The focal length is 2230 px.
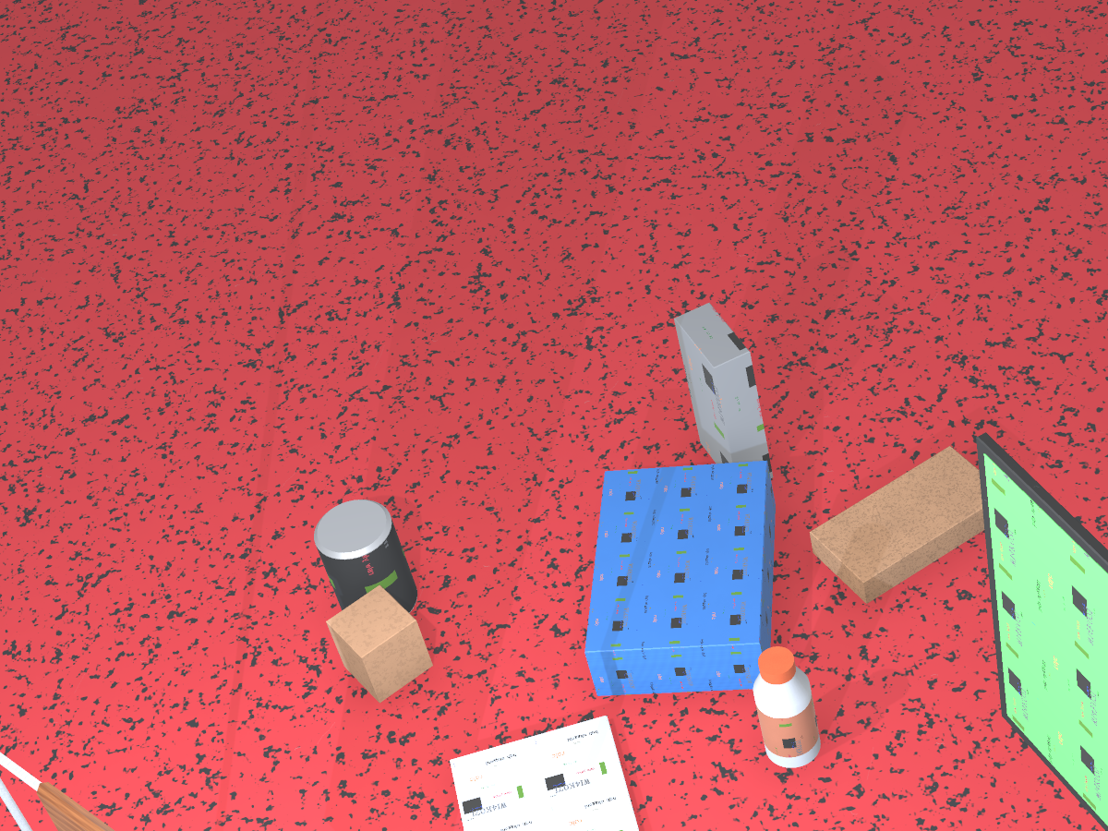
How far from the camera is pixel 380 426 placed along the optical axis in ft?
7.572

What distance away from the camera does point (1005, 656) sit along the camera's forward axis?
165.9 centimetres

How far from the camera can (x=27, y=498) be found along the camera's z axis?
7.664 ft

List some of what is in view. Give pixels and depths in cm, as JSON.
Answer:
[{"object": "can", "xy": [364, 553], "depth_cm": 203.1}, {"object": "bottle", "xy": [786, 709], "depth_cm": 184.5}]

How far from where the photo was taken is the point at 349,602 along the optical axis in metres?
2.080

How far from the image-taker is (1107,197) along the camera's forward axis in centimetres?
234.0

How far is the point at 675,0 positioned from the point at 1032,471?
0.925 meters

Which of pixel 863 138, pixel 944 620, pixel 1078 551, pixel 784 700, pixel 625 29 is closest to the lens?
pixel 1078 551

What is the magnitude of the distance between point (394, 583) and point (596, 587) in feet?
0.651

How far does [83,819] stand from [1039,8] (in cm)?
164.9

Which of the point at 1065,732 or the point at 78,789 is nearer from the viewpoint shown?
the point at 1065,732

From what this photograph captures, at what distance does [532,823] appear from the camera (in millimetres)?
1898

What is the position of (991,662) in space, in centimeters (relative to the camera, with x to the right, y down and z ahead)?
(38.1, 21.5, 193.9)

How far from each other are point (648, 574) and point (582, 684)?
0.382 feet

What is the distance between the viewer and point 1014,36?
256.9cm

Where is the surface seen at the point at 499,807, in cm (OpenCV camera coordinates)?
(-4.7, 33.7, 191.6)

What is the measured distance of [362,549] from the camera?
2.032 m

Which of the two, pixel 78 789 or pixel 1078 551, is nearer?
pixel 1078 551
